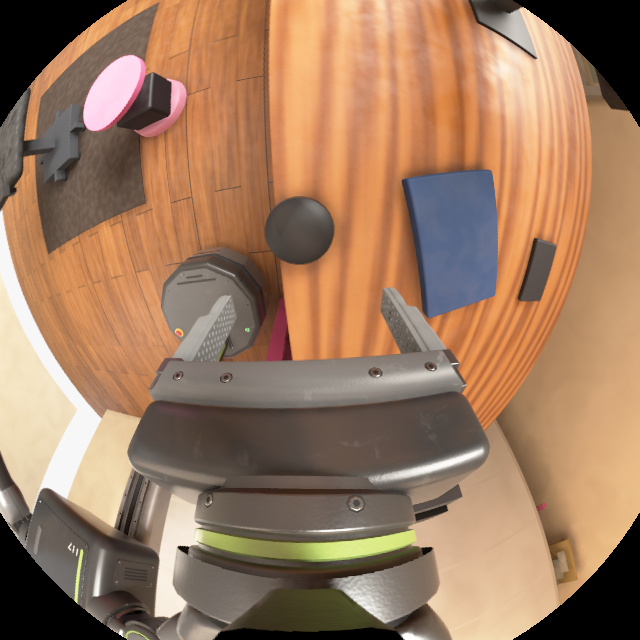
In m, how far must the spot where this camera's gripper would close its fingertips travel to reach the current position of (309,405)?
0.107

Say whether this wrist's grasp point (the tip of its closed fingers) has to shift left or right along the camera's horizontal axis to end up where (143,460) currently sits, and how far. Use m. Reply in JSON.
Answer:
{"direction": "left", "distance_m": 0.040}

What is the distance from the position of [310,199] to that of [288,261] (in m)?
0.083

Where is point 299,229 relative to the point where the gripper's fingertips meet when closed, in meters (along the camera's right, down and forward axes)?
(-0.015, -0.094, 0.088)

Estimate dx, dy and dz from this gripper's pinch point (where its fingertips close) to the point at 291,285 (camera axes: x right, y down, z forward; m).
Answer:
(-0.032, -0.038, 0.164)

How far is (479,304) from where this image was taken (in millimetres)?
357

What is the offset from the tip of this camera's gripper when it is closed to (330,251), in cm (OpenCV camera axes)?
(2.4, -8.2, 13.8)

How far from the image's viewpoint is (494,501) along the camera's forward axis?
723mm

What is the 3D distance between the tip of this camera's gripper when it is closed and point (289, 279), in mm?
169

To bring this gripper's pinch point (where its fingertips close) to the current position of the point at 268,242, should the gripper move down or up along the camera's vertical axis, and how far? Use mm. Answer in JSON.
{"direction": "up", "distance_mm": 84}

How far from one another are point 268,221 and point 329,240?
7.8cm

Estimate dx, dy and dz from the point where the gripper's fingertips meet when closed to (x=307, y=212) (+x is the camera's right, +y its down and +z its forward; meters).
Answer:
(-0.005, -0.112, 0.077)

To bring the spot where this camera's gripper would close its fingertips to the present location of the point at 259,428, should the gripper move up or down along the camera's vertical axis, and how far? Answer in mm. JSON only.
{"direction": "down", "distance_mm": 42}

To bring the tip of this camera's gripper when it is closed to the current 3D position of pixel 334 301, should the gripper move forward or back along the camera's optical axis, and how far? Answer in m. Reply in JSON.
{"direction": "forward", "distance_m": 0.182}

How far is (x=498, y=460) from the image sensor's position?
0.942 m

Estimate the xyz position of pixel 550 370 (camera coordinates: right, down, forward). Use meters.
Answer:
(1.607, 0.352, 0.947)

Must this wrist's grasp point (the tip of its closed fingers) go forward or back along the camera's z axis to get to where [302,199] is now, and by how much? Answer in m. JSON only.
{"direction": "forward", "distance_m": 0.074}

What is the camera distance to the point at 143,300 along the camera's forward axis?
1.134 meters

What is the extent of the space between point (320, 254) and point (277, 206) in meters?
0.081

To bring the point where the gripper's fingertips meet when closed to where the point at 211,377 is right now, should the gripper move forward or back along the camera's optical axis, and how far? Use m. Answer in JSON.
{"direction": "back", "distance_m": 0.092}
